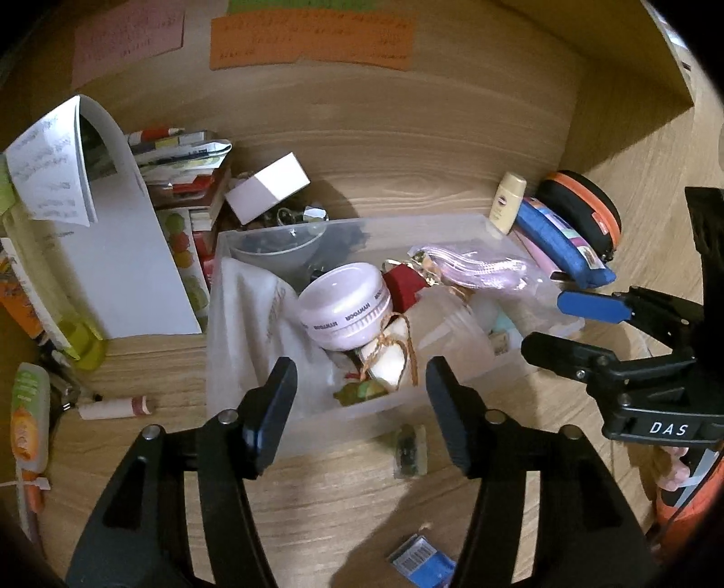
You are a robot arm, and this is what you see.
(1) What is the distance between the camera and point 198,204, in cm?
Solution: ~17 centimeters
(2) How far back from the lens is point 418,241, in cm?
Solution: ~27 centimeters
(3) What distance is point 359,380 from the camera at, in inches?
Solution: ~6 inches
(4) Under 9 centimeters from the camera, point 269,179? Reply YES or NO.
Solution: NO
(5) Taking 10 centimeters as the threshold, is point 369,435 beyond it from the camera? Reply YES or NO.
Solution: YES
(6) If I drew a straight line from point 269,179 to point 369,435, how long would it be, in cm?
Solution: ~21 centimeters
